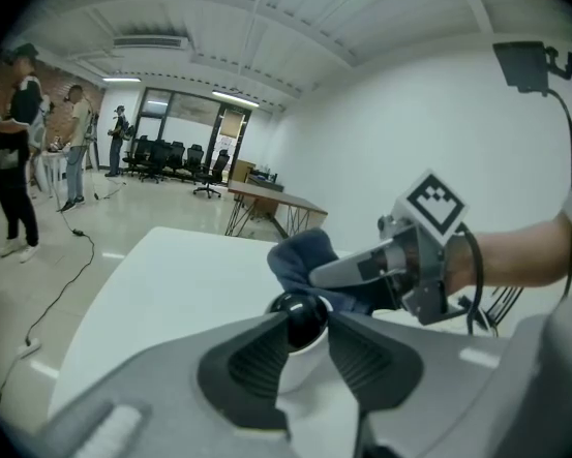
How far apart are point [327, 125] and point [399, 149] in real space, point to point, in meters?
1.25
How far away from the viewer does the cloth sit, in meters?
0.16
